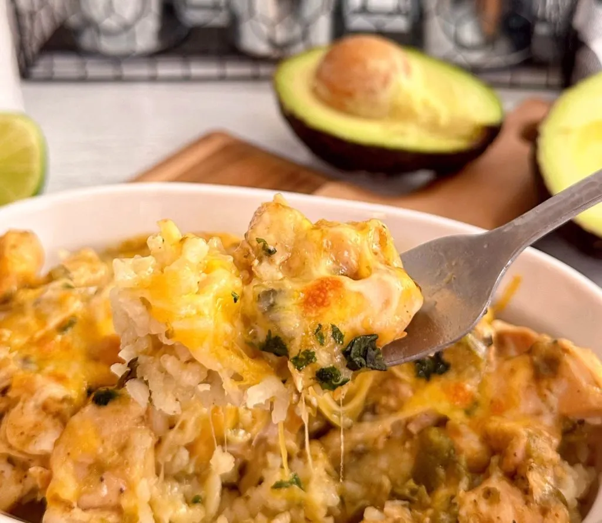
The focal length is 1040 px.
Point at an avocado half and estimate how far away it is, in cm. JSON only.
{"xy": [385, 107], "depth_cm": 45.5}
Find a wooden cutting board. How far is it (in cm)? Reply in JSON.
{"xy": [442, 198], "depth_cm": 43.7}
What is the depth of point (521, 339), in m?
0.340
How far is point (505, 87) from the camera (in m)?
0.561
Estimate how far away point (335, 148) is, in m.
0.448
